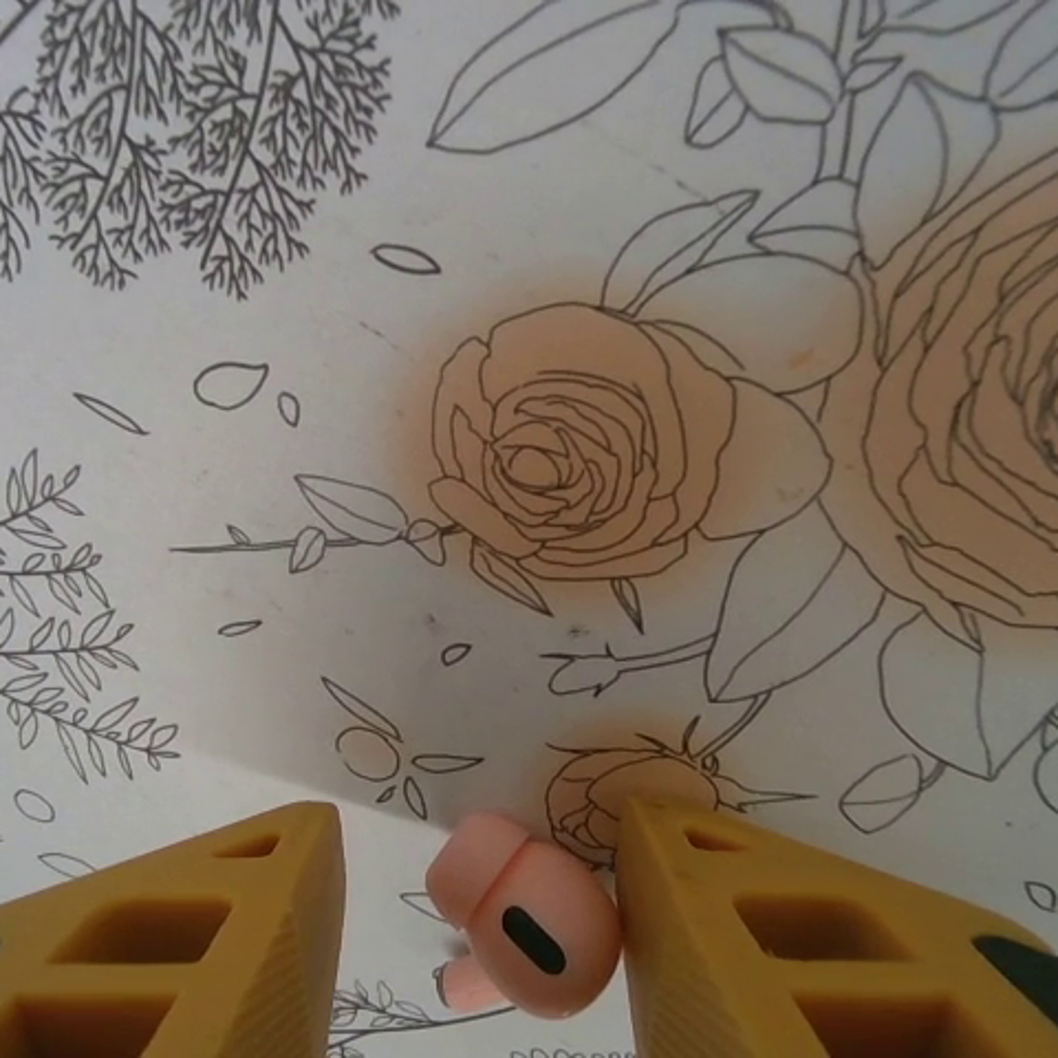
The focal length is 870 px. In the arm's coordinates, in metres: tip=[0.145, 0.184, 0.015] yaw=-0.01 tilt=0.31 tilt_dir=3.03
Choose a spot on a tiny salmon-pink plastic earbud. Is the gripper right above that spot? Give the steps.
Tiny salmon-pink plastic earbud: at (534, 913)
Going straight down, the gripper lands at: (481, 843)
Offset right in the picture ≈ 0.007 m
Offset up in the picture ≈ -0.004 m
Picture right, in the arm's axes = (cos(yaw), sin(yaw)) = (cos(-0.01), sin(-0.01)) = (1.000, -0.010)
Picture up, in the arm's axes = (-sin(yaw), cos(yaw)) = (0.010, 1.000)
Move = offset right · picture right + offset up · picture up = 0.007 · (1.000, -0.010) + (-0.004) · (0.010, 1.000) = (0.007, -0.004) m
Goal = tip + move = (0.145, 0.184) + (0.007, -0.004) = (0.152, 0.180) m
Distance to move = √(0.007² + (-0.004)²) = 0.008 m
Lined up (within 0.02 m)? 0.008 < 0.02, so yes
